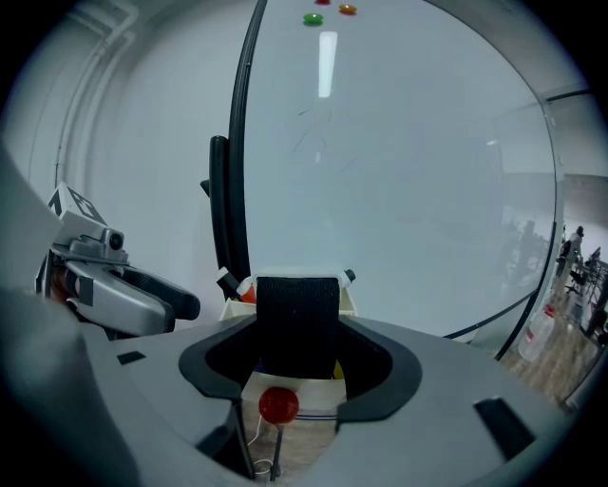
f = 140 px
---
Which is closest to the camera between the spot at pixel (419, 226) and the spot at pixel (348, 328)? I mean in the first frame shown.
the spot at pixel (348, 328)

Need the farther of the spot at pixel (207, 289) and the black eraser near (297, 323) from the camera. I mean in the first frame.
the spot at pixel (207, 289)

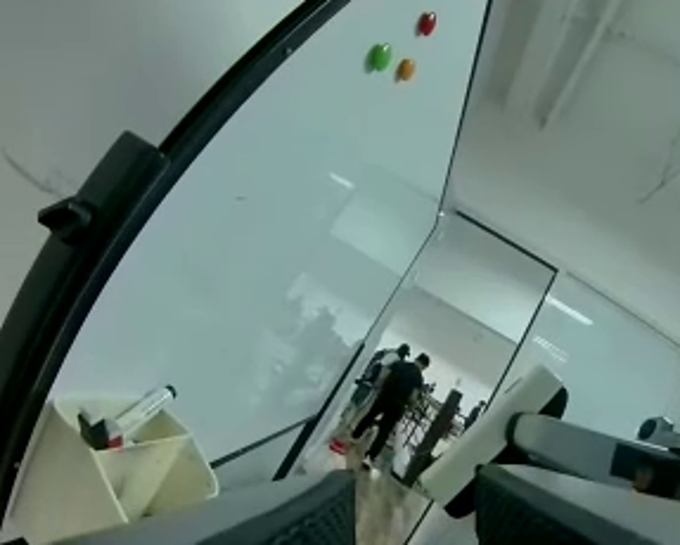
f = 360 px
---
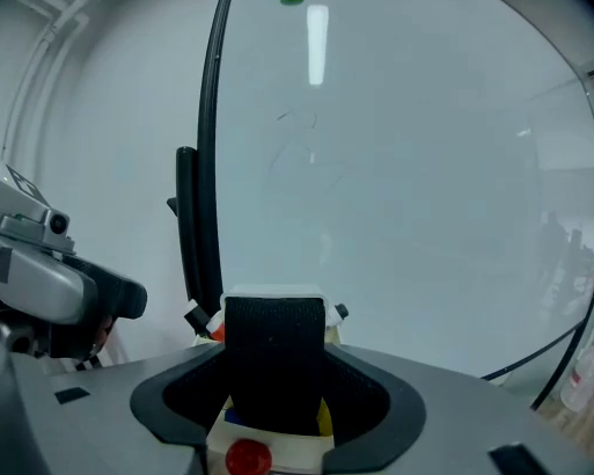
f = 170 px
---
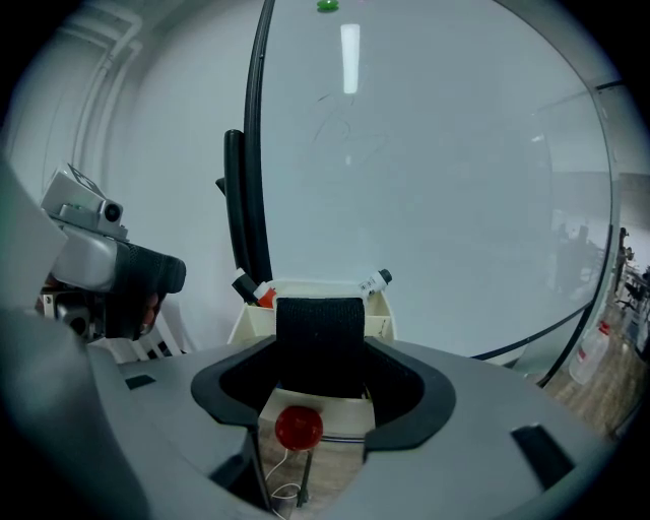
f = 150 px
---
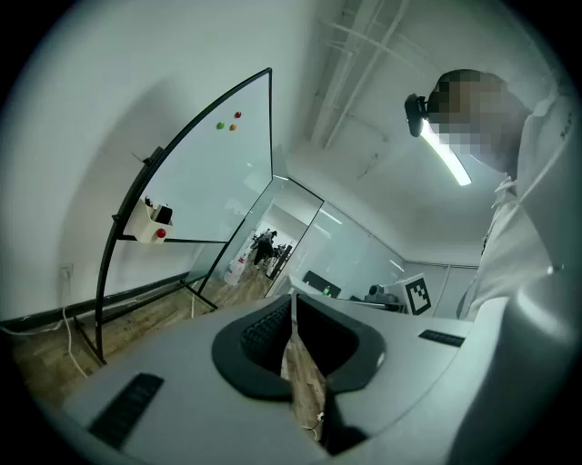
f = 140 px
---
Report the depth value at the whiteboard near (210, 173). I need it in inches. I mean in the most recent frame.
~22.6 inches

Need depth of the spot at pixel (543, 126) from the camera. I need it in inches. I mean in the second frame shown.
~93.6 inches

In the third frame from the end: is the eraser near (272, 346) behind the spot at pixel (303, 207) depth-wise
no

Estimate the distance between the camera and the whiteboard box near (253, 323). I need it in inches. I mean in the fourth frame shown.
~4.7 inches

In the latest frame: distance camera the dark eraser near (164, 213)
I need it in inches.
~14.2 inches

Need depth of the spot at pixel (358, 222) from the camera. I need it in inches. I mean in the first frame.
~5.7 inches

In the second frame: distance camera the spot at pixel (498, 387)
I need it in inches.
~79.3 inches

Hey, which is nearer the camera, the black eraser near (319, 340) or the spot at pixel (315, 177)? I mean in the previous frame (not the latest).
the black eraser near (319, 340)

